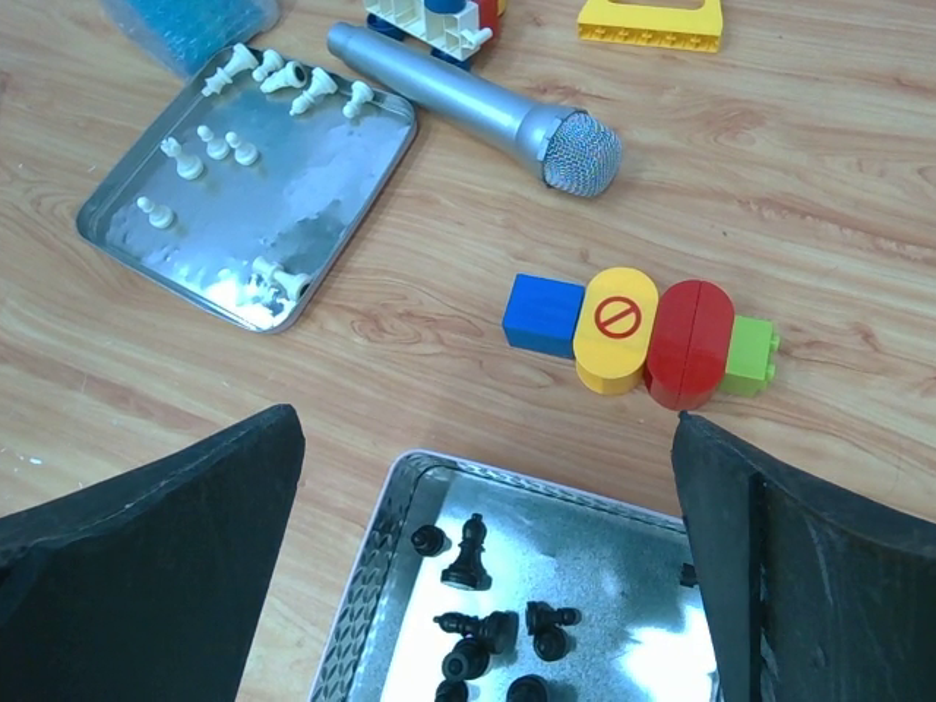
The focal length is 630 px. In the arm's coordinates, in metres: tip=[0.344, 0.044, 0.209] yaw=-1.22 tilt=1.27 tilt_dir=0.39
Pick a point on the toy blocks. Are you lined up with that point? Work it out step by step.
Toy blocks: pixel (642, 329)
Spot straight below the gripper: (548, 522)
Error right in the image ~ 0.054 m
Error up in the image ~ 0.091 m
Image right, in the arm's axes = (cos(yaw), sin(yaw)) = (cos(-1.22), sin(-1.22)) = (0.344, -0.939)
Image up, in the arm's axes = (-sin(yaw), cos(yaw)) = (0.939, 0.344)
Move = error right * image right + error up * image up = 0.054 * (0.344, -0.939) + 0.091 * (0.939, 0.344) = (0.104, -0.019) m
New position = tip + move = (0.344, 0.044) + (0.104, -0.019) = (0.448, 0.025) m
Distance to move = sqrt(0.104**2 + (-0.019)**2) = 0.106 m
Lined up (within 0.02 m)? 0.106 >= 0.02, so no
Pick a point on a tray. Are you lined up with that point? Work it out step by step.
Tray: pixel (584, 571)
Spot straight below the gripper: (548, 522)
Error right in the image ~ 0.017 m
Error up in the image ~ -0.024 m
Image right, in the arm's axes = (cos(yaw), sin(yaw)) = (cos(-1.22), sin(-1.22)) = (0.344, -0.939)
Image up, in the arm's axes = (-sin(yaw), cos(yaw)) = (0.939, 0.344)
Move = error right * image right + error up * image up = 0.017 * (0.344, -0.939) + (-0.024) * (0.939, 0.344) = (-0.017, -0.024) m
New position = tip + move = (0.344, 0.044) + (-0.017, -0.024) = (0.327, 0.020) m
Distance to move = sqrt((-0.017)**2 + (-0.024)**2) = 0.029 m
Lined up (within 0.02 m)? 0.029 >= 0.02, so no
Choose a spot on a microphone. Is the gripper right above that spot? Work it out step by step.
Microphone: pixel (452, 103)
Spot straight below the gripper: (548, 522)
Error right in the image ~ -0.051 m
Error up in the image ~ 0.254 m
Image right, in the arm's axes = (cos(yaw), sin(yaw)) = (cos(-1.22), sin(-1.22)) = (0.344, -0.939)
Image up, in the arm's axes = (-sin(yaw), cos(yaw)) = (0.939, 0.344)
Move = error right * image right + error up * image up = -0.051 * (0.344, -0.939) + 0.254 * (0.939, 0.344) = (0.221, 0.135) m
New position = tip + move = (0.344, 0.044) + (0.221, 0.135) = (0.565, 0.179) m
Distance to move = sqrt(0.221**2 + 0.135**2) = 0.259 m
Lined up (within 0.02 m)? 0.259 >= 0.02, so no
